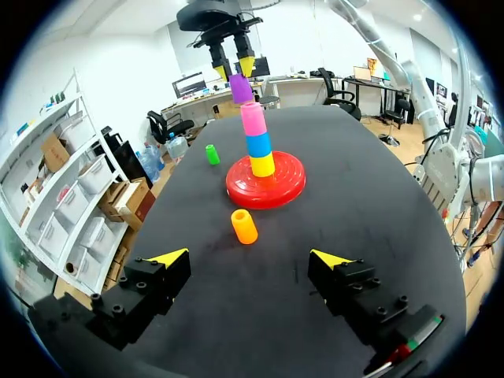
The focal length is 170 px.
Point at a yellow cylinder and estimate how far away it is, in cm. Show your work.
Position in the image: (263, 165)
Edges: (251, 168), (274, 163)
Apparent span = √((274 - 251)² + (168 - 163)²) = 24 px
Physical span ≈ 4.8 cm
Depth = focal length · physical span / apparent span = 170 · 4.8 / 24 = 34.0 cm
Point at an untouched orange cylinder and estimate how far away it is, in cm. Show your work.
Position in the image: (242, 222)
Edges: (234, 231), (253, 222)
Apparent span = √((253 - 234)² + (231 - 222)²) = 21 px
Physical span ≈ 3.0 cm
Depth = focal length · physical span / apparent span = 170 · 3.0 / 21 = 24.3 cm
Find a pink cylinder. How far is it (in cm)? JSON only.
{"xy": [253, 113], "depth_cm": 26.0}
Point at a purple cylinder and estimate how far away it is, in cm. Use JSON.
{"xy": [240, 87], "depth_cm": 23.6}
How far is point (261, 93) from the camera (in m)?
2.155
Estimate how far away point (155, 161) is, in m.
2.087
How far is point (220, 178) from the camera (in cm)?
42.7
